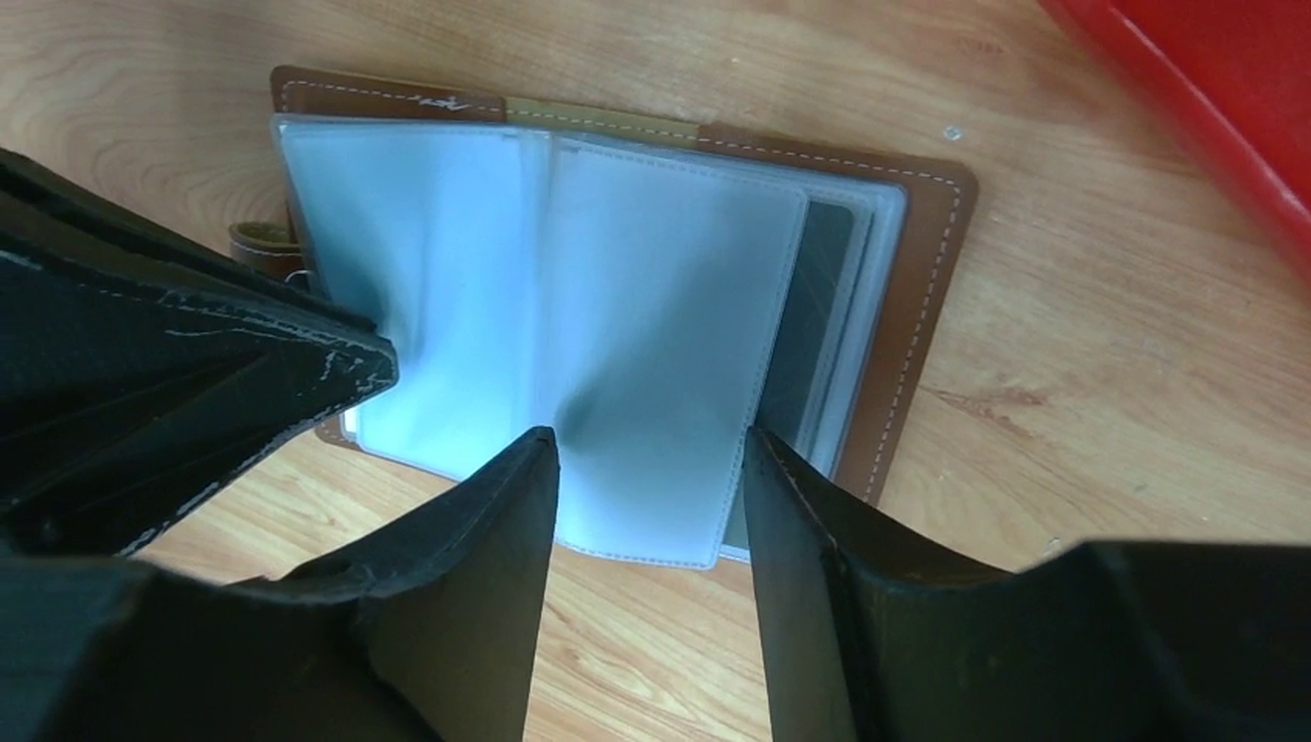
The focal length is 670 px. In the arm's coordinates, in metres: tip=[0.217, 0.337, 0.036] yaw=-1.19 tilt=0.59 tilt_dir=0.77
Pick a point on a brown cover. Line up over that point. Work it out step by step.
Brown cover: pixel (311, 91)
Where the gripper would land: (634, 428)
Gap right in the image: about -0.083 m
Gap up in the image: about 0.077 m
Image right, in the arm's axes = (cos(yaw), sin(yaw)) = (cos(-1.19), sin(-1.19)) = (0.372, -0.928)
Image up, in the arm's axes = (-sin(yaw), cos(yaw)) = (0.928, 0.372)
Move = gap right * image right + gap up * image up = -0.083 * (0.372, -0.928) + 0.077 * (0.928, 0.372) = (0.041, 0.106) m
Goal = tip + move = (0.217, 0.337) + (0.041, 0.106) = (0.258, 0.443) m
Distance to move = sqrt(0.041^2 + 0.106^2) = 0.114 m
Lined up already (within 0.02 m)? 0.114 >= 0.02, so no
